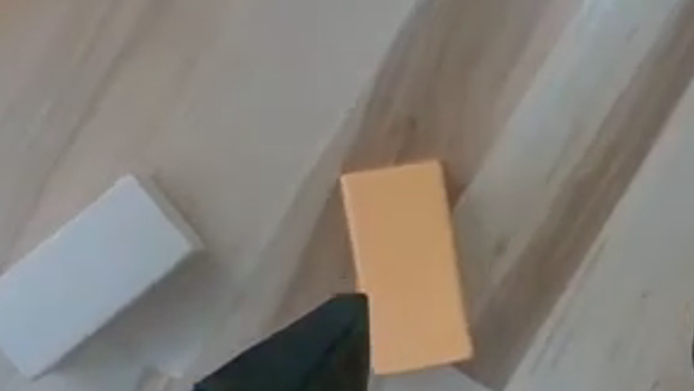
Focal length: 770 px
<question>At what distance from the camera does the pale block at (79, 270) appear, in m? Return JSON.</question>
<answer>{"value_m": 0.239}</answer>
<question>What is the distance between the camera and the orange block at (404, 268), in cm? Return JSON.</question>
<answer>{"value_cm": 22.9}</answer>
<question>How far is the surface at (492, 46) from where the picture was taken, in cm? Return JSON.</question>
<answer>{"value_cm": 23.8}</answer>
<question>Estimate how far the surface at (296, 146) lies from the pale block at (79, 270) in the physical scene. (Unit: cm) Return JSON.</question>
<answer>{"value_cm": 7.2}</answer>
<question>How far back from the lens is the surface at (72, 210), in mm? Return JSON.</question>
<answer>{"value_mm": 249}</answer>
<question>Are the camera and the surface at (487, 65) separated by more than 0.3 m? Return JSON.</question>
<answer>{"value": false}</answer>
